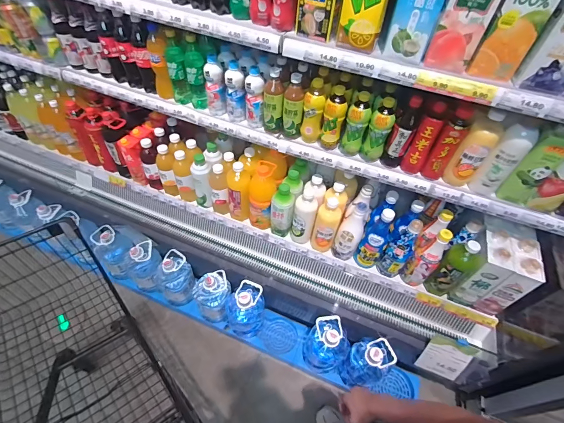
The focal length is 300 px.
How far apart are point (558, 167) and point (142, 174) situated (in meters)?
1.434

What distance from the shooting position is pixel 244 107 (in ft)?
3.337

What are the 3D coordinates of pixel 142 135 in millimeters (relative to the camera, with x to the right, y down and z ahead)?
(-593, -324, 1293)

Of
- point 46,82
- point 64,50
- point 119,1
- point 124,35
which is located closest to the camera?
point 119,1

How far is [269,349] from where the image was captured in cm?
133.1

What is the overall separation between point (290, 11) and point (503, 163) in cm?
68.7

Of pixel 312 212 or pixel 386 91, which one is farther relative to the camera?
pixel 312 212

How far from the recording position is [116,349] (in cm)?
93.5

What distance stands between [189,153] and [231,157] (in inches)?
7.06

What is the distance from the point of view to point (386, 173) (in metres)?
0.984

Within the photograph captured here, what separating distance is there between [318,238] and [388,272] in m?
0.288

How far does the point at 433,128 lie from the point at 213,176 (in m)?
0.782

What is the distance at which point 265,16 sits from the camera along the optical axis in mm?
793

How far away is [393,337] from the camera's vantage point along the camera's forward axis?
3.722ft

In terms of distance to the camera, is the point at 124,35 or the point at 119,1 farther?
the point at 124,35

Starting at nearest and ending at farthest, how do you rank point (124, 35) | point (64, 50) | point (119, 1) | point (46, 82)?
point (119, 1) → point (124, 35) → point (64, 50) → point (46, 82)

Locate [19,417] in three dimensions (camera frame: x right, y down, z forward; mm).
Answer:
(-691, 543, 803)

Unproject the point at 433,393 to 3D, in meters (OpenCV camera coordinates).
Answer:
(0.629, 0.757, 1.265)

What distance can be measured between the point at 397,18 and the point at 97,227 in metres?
1.463

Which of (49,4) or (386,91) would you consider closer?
(386,91)

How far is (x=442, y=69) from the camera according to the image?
70.6cm

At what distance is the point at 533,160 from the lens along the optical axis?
779mm

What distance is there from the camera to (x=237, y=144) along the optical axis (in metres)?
1.337
